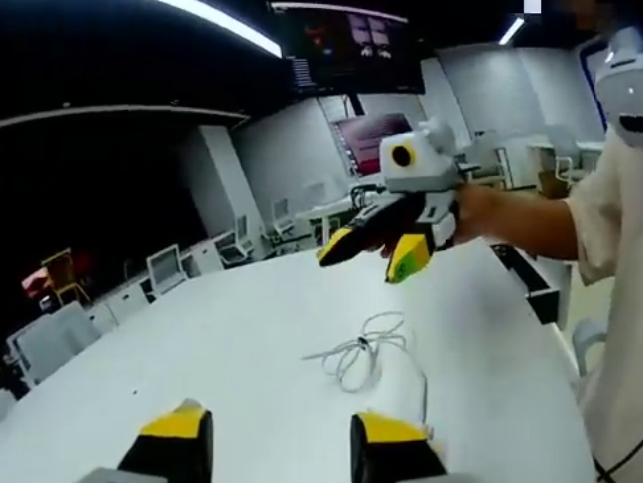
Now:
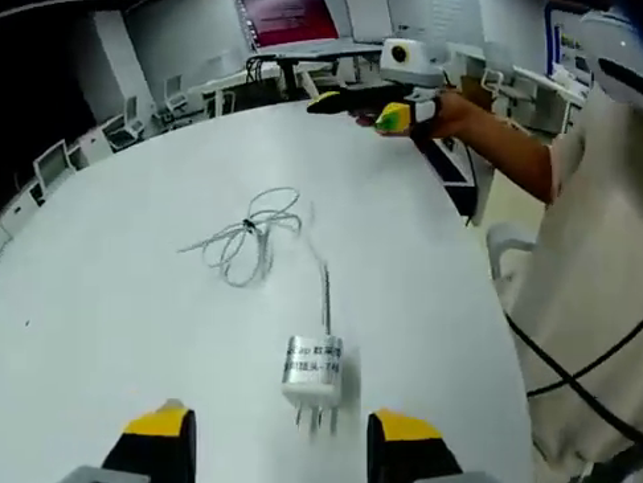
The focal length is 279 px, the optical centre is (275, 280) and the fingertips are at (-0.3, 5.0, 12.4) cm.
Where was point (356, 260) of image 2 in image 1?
[451, 371]
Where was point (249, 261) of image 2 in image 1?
[361, 371]
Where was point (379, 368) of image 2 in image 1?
[467, 458]
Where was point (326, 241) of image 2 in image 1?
[427, 357]
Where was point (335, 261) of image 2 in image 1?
[434, 374]
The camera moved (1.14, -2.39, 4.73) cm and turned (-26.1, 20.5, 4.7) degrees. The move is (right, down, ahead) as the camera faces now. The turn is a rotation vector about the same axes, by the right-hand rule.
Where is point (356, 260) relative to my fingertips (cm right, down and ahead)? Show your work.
In image 1: (451, 371)
Lens distortion: too large to triangulate
Depth by eye ≈ 24.6 cm
Right of the camera ≈ 7.3 cm
Down from the camera ≈ -1.9 cm
Offset = (right, down, depth) - fingertips = (7.3, -1.9, 24.6) - (-0.3, 5.0, 12.4) = (7.6, -6.9, 12.2) cm
Between the fingers? no
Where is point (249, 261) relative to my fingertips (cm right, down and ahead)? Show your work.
In image 1: (361, 371)
Lens distortion: too large to triangulate
Depth by eye ≈ 27.6 cm
Right of the camera = (x - centre x) · depth / focal length = (249 - 275) · 27.6 / 279 = -2.6 cm
Down from the camera = (y - centre y) · depth / focal length = (261 - 280) · 27.6 / 279 = -1.9 cm
Offset = (right, down, depth) - fingertips = (-2.6, -1.9, 27.6) - (-0.3, 5.0, 12.4) = (-2.3, -6.9, 15.2) cm
Between the fingers? no
